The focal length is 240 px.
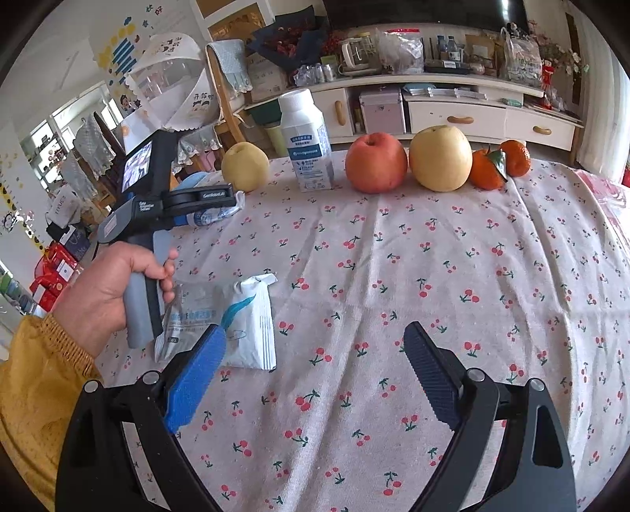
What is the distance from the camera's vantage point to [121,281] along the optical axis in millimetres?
152

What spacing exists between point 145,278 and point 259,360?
0.129 m

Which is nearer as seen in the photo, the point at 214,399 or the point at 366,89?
the point at 214,399

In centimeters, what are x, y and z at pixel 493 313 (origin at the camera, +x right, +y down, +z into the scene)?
(14.1, 4.2, 15.2)

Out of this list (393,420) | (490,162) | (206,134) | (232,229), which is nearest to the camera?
(393,420)

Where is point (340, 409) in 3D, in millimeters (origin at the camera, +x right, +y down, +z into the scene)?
(16, 102, 145)

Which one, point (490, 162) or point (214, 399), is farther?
point (490, 162)

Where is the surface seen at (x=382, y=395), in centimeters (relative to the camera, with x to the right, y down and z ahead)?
(4.5, 9.2, 14.3)

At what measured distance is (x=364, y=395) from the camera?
0.147 meters

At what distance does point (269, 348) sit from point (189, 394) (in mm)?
114

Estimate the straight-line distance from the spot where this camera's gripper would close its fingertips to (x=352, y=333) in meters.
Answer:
0.061

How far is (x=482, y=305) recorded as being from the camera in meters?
0.161

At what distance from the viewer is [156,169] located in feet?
0.600

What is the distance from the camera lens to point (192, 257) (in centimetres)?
30.1

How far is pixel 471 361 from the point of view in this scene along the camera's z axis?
137 mm

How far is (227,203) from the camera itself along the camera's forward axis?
0.251 metres

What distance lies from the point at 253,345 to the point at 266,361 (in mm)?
17

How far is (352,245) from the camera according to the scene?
9.46 inches

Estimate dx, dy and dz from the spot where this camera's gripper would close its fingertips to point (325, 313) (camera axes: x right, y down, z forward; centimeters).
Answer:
(0.6, 0.7, 6.9)

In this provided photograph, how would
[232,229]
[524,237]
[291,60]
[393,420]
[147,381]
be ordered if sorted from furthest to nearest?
[291,60]
[232,229]
[524,237]
[393,420]
[147,381]

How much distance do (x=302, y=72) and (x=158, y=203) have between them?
3.999 feet

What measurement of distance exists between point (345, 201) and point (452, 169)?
0.134m

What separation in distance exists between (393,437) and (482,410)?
4.00 inches

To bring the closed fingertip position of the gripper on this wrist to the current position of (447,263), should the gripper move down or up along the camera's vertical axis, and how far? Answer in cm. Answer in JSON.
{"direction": "up", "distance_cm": 3.4}

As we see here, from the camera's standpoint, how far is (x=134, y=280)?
0.554 feet

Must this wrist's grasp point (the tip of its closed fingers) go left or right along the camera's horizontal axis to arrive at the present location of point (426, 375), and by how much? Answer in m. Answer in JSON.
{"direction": "right", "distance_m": 0.043}
